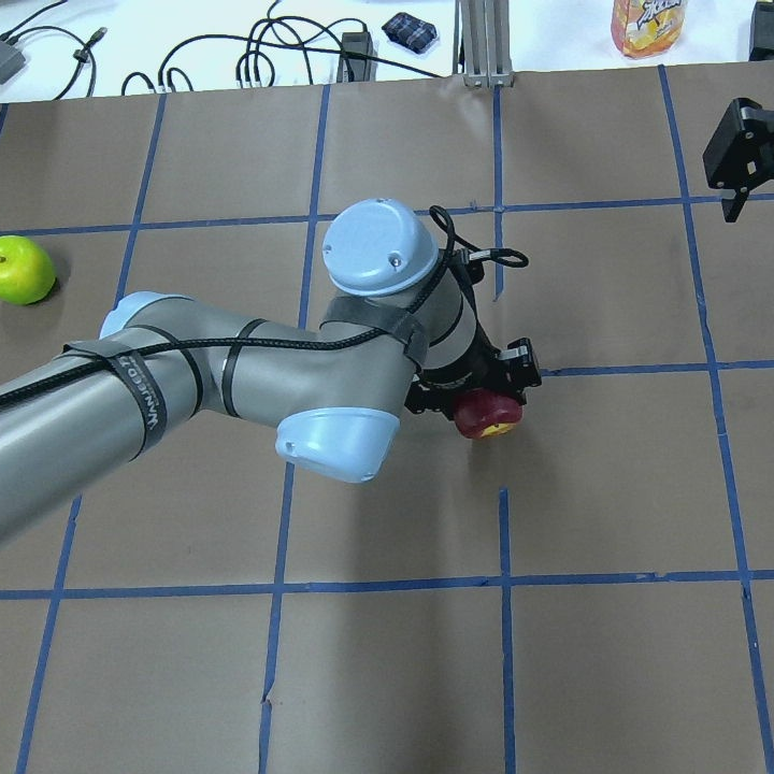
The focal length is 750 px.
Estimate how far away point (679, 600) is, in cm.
76.8
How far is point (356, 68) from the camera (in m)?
1.164
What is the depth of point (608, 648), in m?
0.751
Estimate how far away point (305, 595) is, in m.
0.793
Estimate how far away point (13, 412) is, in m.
0.391
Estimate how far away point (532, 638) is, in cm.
76.2
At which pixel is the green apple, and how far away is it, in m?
(13, 269), 0.905 m
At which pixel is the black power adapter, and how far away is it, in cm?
(767, 34), 113.0 cm
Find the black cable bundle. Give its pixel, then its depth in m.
(292, 39), 1.227 m
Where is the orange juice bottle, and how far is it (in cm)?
(640, 28), 114.0 cm
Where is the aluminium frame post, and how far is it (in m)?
(481, 28), 0.978 m
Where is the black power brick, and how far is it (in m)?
(355, 42), 1.209 m
